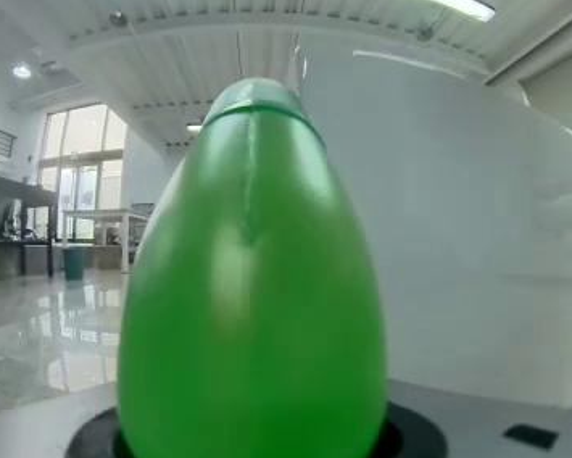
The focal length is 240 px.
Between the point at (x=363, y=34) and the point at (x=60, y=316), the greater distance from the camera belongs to the point at (x=363, y=34).
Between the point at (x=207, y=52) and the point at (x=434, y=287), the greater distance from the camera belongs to the point at (x=207, y=52).
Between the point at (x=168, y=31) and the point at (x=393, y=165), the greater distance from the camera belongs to the point at (x=168, y=31).
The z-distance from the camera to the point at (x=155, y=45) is 2.5 m.
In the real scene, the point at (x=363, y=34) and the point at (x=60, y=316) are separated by 3.7 m, point to point.
